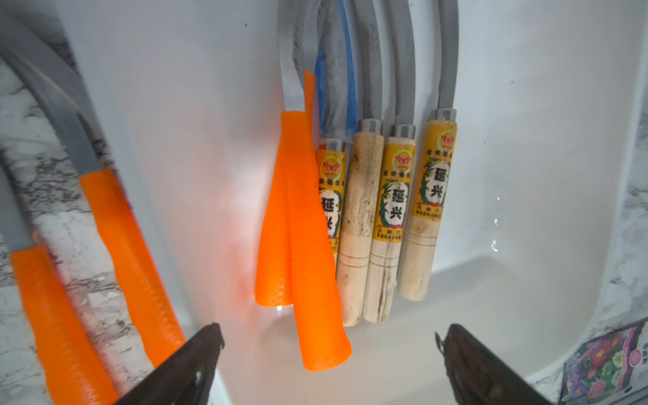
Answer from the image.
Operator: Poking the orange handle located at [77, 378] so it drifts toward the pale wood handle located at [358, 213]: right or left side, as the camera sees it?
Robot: Left
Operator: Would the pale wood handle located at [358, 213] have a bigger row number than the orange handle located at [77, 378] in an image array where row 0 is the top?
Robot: No
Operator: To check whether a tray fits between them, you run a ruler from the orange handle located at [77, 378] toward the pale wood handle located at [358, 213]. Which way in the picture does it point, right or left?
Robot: Right
